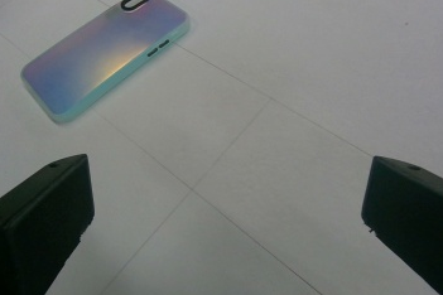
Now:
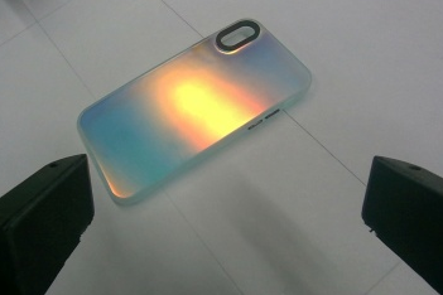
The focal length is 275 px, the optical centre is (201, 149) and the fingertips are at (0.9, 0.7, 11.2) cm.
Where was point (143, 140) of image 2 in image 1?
[71, 76]
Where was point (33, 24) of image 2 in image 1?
out of view
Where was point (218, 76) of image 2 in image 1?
[122, 27]
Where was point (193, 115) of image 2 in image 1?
[106, 54]
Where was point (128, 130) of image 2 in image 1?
[59, 72]
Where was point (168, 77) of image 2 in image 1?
[87, 34]
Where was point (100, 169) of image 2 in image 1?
[40, 102]
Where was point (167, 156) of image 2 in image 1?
[88, 82]
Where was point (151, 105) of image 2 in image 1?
[75, 53]
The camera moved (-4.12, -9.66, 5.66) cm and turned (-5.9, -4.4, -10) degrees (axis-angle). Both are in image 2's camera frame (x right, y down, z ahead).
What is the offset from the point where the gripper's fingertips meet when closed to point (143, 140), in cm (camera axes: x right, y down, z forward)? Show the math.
Match in image 1: (71, 76)
Lens distortion: small
Corrected for the turn = (71, 76) rotated by (5.9, 4.4, 10) degrees = (109, 28)
Shift in y = 28 - 140 = -112 px
Pixels from centre = 28 - 149 = -121 px
Depth = (focal length * move down - pixels from centre * move ahead) / shift = (275 * (-9.66) - (-121) * 5.66) / (-112) = (-2656.5 - (-684.86)) / (-112) = -1971.64 / (-112) = 17.6 cm
Right of the camera = (x - centre x) * depth / focal length = (143 - 201) * 17.6 / 275 = -3.7 cm
Down from the camera = (y - centre y) * depth / focal length = (140 - 149) * 17.6 / 275 = -0.6 cm
From the fingertips = (right, down, depth) - fingertips = (-3.7, -0.6, 17.6) - (0.9, 0.7, 11.2) = (-4.6, -1.3, 6.4) cm
Between the fingers? no
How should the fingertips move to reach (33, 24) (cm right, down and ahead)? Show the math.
Match in image 1: out of view, so can't triangulate
Depth: about 23.6 cm
Right of the camera: about -14.6 cm
Down from the camera: about -10.9 cm
From the fingertips = (right, down, depth) - fingertips = (-14.6, -10.9, 23.6) - (0.9, 0.7, 11.2) = (-15.5, -11.6, 12.4) cm
Between the fingers? no
